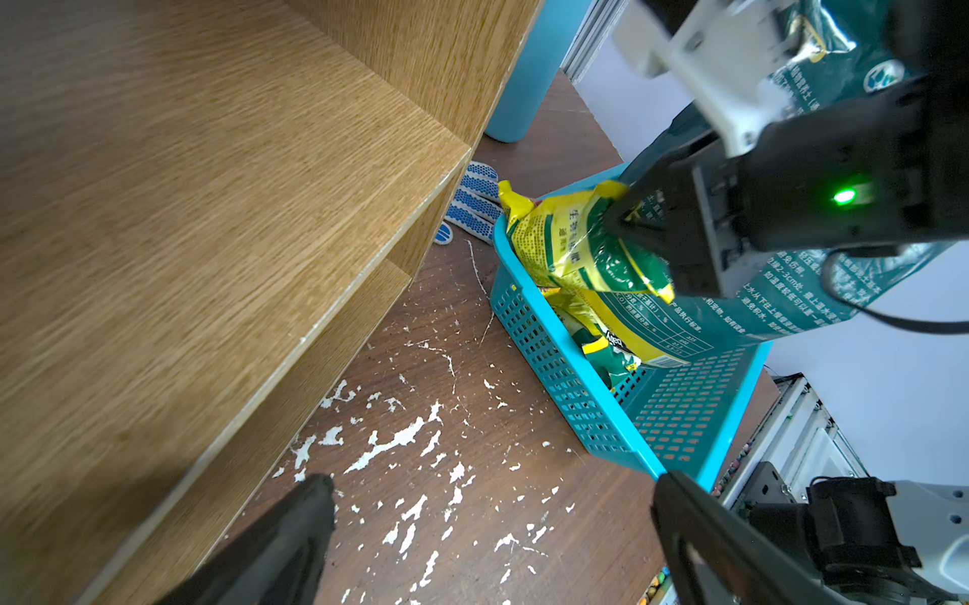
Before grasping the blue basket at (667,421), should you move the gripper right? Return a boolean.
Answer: True
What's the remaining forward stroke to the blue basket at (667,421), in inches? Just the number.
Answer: 7.6
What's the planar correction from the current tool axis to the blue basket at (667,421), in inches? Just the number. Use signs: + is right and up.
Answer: 7.2, -6.8
